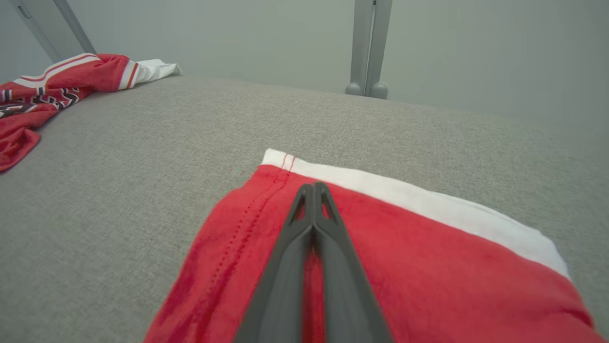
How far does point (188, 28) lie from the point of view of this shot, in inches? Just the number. 25.6
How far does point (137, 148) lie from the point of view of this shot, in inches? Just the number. 8.9
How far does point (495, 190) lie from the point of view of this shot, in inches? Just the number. 6.6
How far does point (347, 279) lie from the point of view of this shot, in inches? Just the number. 2.4
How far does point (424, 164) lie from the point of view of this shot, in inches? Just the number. 7.5
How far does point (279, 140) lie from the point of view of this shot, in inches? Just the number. 8.6
